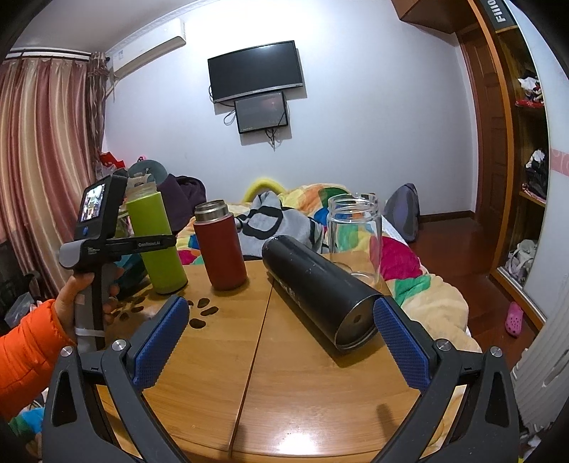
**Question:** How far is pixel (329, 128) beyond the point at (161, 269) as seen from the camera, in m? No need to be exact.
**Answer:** approx. 1.3 metres

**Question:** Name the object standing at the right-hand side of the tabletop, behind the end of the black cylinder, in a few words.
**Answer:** a clear glass jar

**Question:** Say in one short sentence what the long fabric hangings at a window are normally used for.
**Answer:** They are used to block light and give privacy.

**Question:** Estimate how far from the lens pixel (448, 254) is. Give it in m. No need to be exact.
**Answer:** approx. 1.3 metres

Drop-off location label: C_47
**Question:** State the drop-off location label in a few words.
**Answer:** C_47

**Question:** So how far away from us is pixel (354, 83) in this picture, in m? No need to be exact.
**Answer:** approx. 1.4 metres

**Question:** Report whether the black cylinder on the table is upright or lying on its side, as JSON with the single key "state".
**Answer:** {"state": "lying on its side"}

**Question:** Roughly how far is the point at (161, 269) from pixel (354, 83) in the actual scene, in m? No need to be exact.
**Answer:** approx. 1.9 metres

